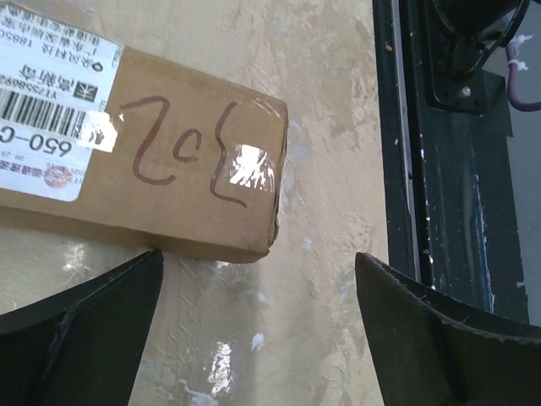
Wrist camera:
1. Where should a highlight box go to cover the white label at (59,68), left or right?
left
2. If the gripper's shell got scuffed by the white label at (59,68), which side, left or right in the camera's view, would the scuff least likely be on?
right
